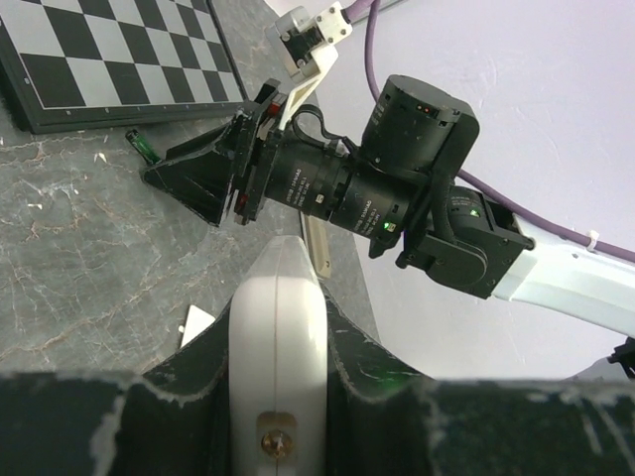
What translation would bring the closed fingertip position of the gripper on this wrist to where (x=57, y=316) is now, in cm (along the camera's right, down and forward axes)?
(-14.6, 2.9, 10.0)

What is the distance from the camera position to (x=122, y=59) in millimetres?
332

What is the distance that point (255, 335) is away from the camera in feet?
0.254

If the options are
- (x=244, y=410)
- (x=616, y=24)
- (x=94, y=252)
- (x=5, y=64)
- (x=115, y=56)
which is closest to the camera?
(x=244, y=410)

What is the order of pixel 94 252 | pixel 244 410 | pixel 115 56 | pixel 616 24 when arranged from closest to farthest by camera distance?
pixel 244 410 → pixel 94 252 → pixel 115 56 → pixel 616 24

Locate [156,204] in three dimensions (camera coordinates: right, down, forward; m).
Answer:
(-0.137, -0.028, 0.355)

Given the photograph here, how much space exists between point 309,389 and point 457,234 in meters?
0.257

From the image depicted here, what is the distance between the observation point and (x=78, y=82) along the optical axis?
0.935 feet

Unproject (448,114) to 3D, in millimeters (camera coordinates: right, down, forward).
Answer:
(82, -78, 276)

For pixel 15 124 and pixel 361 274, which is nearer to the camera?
pixel 15 124

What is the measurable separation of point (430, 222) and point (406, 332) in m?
0.571

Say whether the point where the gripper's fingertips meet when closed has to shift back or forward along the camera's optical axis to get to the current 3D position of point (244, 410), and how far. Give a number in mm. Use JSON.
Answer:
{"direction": "back", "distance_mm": 72}

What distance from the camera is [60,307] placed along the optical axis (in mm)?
252

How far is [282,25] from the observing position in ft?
0.886

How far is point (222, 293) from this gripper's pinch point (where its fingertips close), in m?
0.275

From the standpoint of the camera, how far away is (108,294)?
0.287m

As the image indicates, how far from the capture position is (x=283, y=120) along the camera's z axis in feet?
0.993

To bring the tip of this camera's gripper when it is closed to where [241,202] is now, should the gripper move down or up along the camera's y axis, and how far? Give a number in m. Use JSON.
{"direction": "up", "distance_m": 0.047}

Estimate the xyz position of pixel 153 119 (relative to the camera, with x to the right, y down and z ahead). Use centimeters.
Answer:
(-13.7, -9.9, 34.7)

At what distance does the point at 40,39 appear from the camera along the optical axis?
0.264m

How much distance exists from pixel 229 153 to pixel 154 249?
0.102 m

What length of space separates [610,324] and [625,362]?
99 mm

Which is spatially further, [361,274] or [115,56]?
[361,274]

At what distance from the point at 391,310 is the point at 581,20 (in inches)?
23.68

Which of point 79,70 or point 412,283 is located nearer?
point 79,70

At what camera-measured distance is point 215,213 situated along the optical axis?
1.124ft

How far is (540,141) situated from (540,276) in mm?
529
